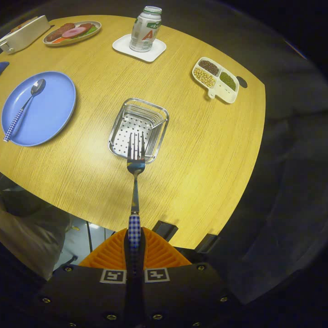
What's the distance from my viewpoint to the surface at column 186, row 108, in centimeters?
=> 33.5
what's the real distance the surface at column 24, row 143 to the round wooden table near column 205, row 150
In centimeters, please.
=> 41.6
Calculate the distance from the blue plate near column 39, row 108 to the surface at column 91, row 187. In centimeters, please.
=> 24.7
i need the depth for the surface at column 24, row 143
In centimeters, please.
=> 20.8
